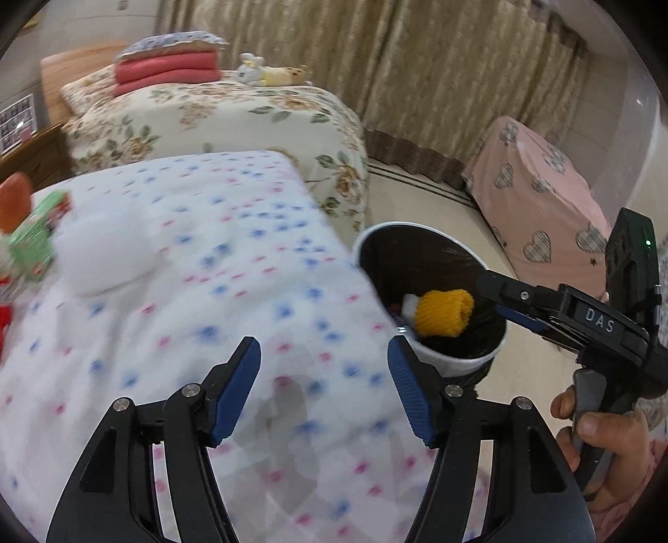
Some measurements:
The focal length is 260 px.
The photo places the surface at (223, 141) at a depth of 75.0 cm.
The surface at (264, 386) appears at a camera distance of 13.1 cm.
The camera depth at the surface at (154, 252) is 17.9 cm.
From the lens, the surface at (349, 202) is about 83.2 cm away.
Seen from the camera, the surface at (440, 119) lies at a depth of 156.4 cm.
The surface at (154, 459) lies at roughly 8.4 cm from the camera.
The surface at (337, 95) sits 154.5 cm from the camera.
